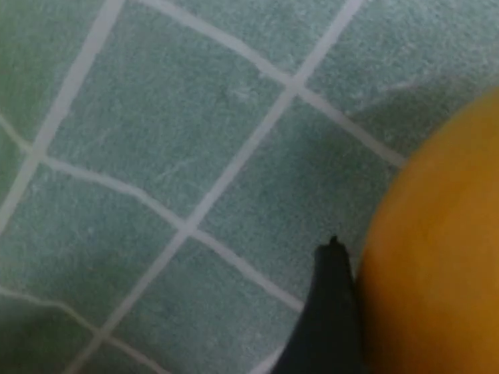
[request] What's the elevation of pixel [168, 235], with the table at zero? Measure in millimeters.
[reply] 0 mm
